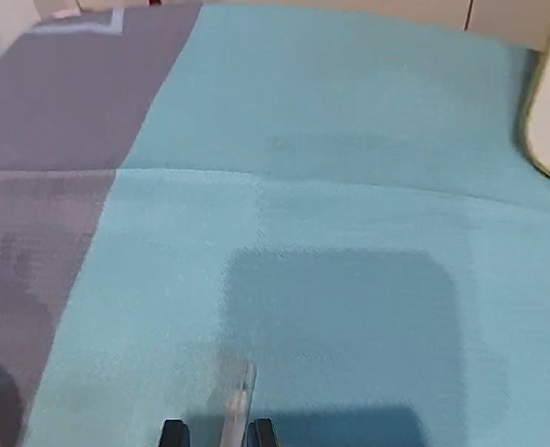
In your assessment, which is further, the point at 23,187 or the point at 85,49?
the point at 85,49

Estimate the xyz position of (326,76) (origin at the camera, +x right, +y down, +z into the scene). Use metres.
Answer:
(0.032, -0.090, 0.268)

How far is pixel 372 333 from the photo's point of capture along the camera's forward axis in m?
0.171

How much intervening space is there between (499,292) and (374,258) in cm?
5.8

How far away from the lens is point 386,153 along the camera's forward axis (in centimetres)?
22.7

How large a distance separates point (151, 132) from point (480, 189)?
6.87 inches

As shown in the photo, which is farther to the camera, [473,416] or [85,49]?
[85,49]

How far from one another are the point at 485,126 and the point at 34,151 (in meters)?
0.261

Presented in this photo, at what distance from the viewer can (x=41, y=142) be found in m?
0.246

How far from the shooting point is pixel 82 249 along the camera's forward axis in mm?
198

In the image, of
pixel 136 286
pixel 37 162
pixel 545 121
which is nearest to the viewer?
pixel 136 286

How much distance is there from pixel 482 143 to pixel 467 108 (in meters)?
0.031

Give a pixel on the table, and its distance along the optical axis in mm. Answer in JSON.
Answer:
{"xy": [373, 165], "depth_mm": 223}

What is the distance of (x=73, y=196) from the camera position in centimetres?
21.8

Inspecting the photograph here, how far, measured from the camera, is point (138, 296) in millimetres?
183

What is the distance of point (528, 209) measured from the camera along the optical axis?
207mm

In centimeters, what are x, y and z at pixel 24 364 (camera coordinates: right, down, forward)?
(-10.5, 5.6, 16.5)

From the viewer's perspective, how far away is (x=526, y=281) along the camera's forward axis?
18.3cm
